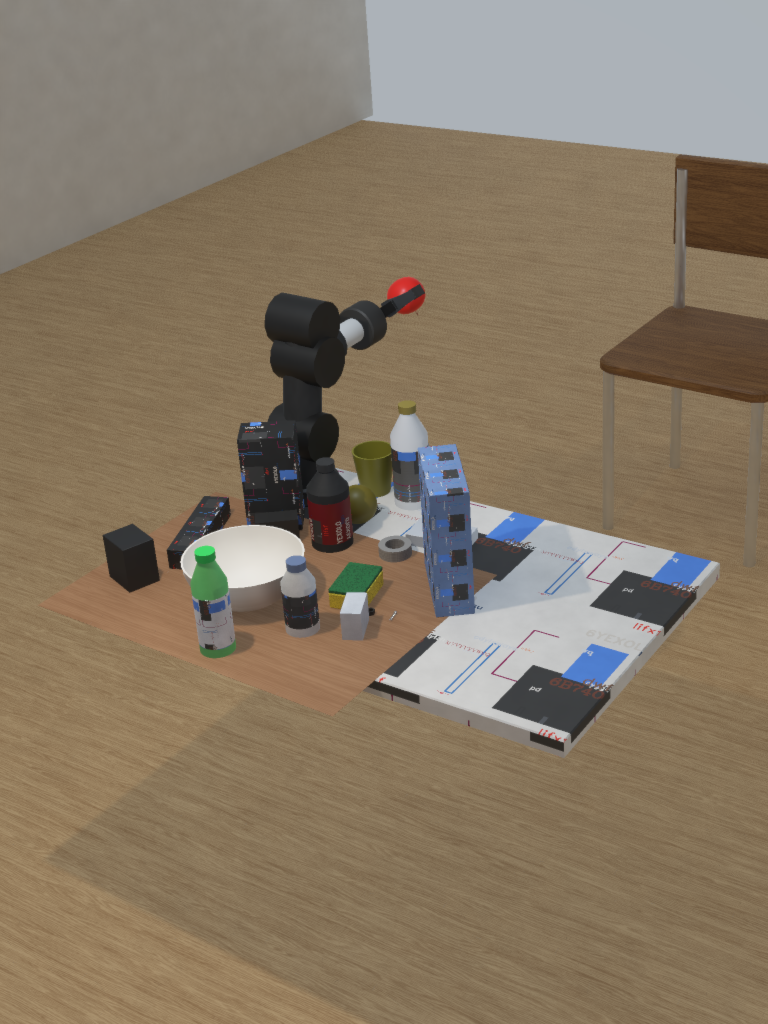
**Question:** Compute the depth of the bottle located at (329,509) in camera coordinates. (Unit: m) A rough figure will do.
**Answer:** roughly 2.5 m

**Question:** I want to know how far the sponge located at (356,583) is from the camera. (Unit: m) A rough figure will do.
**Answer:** roughly 2.4 m

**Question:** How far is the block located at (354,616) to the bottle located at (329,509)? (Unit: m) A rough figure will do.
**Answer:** roughly 0.3 m

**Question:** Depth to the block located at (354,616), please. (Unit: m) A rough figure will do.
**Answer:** roughly 2.3 m

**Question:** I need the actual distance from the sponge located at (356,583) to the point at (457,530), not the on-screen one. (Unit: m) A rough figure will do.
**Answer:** roughly 0.2 m

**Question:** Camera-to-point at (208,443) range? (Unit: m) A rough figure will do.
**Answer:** roughly 4.5 m

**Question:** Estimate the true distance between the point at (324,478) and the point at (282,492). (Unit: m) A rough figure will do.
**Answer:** roughly 0.1 m

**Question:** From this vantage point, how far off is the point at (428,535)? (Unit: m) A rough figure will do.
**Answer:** roughly 2.4 m

